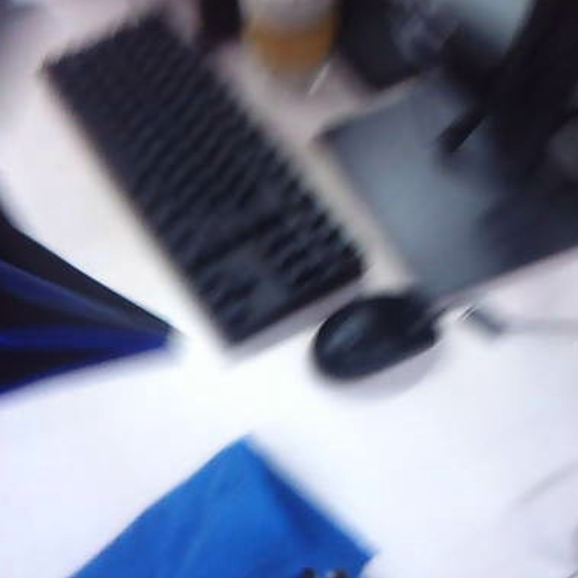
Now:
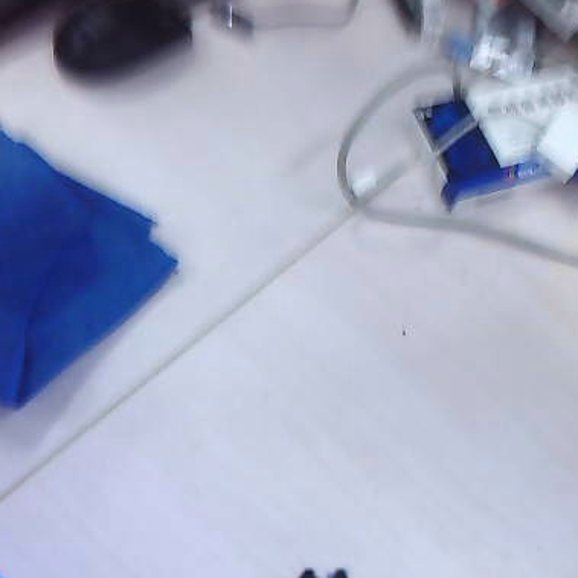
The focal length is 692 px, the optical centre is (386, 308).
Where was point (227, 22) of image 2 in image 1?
[477, 326]
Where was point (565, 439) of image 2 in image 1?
out of view
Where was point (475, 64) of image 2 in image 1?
out of view
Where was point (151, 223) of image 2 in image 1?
[366, 559]
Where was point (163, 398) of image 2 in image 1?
out of view
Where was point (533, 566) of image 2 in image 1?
out of view
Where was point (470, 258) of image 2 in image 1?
out of view
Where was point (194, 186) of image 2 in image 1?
[416, 512]
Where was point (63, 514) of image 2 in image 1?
out of view
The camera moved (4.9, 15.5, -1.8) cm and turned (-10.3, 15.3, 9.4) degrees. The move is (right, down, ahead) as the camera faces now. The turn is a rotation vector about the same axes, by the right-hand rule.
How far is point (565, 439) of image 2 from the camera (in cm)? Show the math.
Match in image 1: out of view, so can't triangulate
Estimated depth ~ 52.3 cm
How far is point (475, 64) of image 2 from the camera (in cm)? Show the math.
Match in image 1: out of view, so can't triangulate
Estimated depth ~ 66.2 cm
